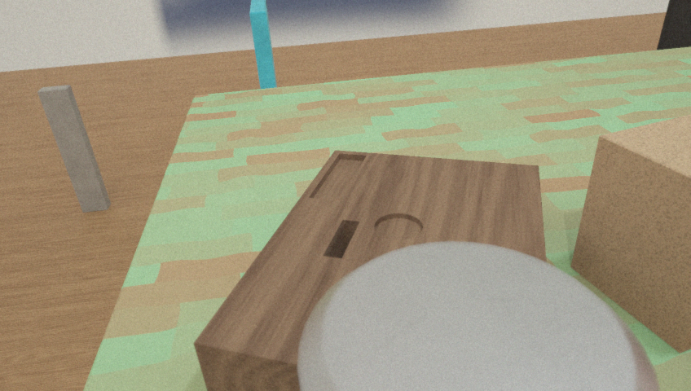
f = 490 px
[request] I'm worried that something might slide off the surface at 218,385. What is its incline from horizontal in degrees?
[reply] 90
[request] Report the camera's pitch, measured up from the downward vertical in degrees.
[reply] 60
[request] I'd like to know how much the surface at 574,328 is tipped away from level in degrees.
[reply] 0
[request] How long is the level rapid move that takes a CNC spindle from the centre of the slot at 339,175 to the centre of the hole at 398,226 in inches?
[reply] 3
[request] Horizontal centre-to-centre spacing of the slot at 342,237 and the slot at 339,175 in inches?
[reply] 3
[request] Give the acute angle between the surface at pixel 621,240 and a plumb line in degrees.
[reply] 0
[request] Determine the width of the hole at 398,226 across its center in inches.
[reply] 1
